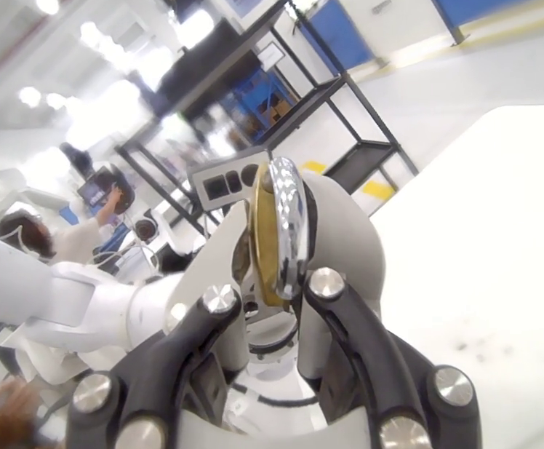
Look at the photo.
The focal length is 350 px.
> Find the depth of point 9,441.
~0.973 m
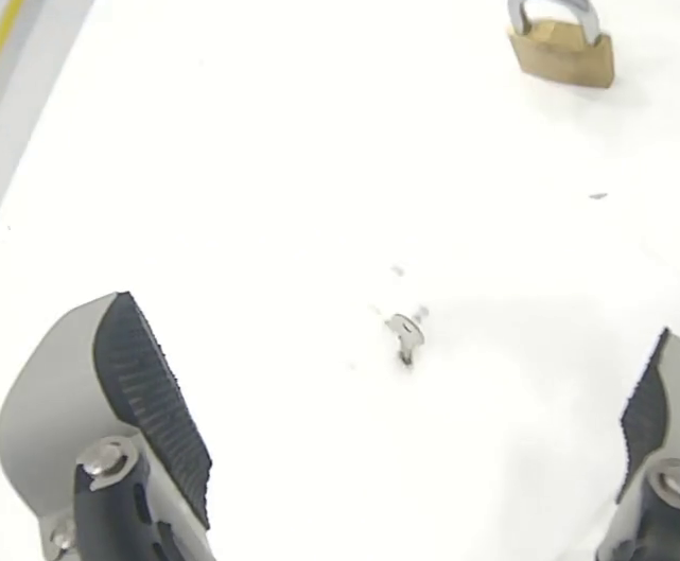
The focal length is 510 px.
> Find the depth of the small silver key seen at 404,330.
~0.259 m
